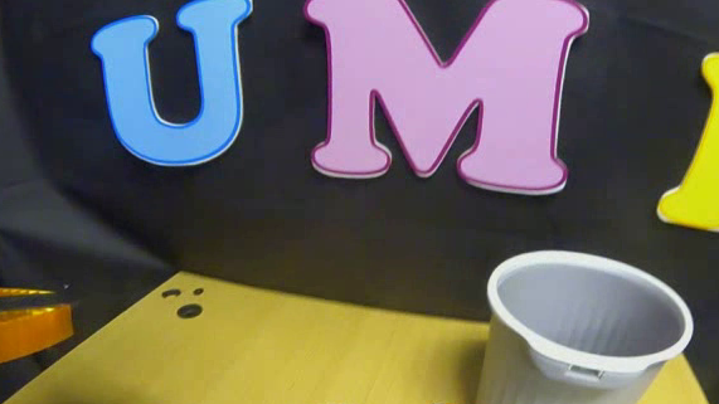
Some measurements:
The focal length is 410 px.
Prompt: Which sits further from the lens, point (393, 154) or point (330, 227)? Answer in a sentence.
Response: Measured from the camera, the farther of point (330, 227) and point (393, 154) is point (330, 227).

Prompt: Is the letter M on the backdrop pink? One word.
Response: Yes

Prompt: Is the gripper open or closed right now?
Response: I can't tell, since only an orange part at the left edge is in view.

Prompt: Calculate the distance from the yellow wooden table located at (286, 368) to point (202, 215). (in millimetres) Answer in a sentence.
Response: The distance separating the yellow wooden table located at (286, 368) and point (202, 215) is roughly 365 mm.

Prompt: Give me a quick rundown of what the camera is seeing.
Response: A light wooden tabletop with a grey plastic bin at the right sits in front of a black backdrop. Large colored letters hang on the backdrop: a blue U, a pink M and part of a yellow one at the right edge. An orange piece, probably part of the gripper, pokes in from the left.

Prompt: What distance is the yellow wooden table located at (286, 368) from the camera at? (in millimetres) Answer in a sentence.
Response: The distance from the camera to the yellow wooden table located at (286, 368) is 609 mm.

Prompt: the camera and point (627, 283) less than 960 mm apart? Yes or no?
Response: yes

